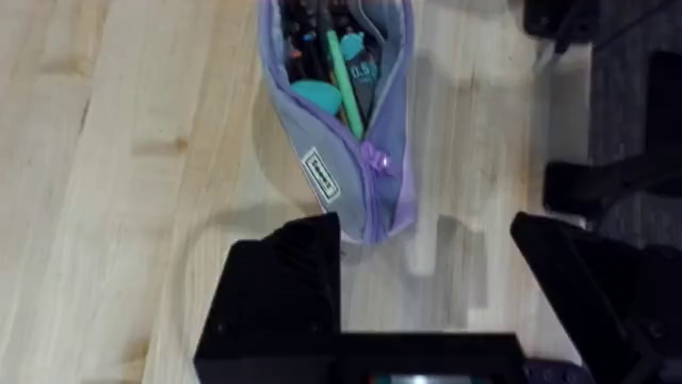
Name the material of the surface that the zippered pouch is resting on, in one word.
Wood
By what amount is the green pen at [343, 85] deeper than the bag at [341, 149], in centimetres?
about 5.2 centimetres
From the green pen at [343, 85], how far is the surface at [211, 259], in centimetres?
about 17.8 centimetres
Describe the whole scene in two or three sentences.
An open purple and grey zippered pouch filled with pens and other stationery lies on a light wooden surface. Black gripper parts reach in from the bottom of the view, and more dark objects are visible along the right side.
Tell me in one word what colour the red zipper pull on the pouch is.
Purple
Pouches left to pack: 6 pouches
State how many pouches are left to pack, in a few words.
6 pouches
